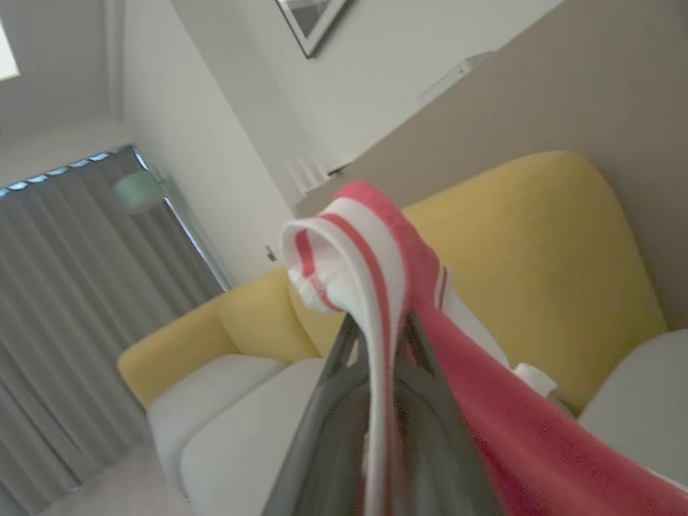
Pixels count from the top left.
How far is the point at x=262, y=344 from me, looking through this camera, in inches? 82.5 in
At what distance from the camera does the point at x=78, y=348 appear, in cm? 306.9 cm
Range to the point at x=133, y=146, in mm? 3524 mm
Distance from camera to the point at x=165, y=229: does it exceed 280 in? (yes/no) no
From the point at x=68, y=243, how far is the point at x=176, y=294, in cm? 83.6 cm
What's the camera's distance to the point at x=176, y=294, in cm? 344.9 cm
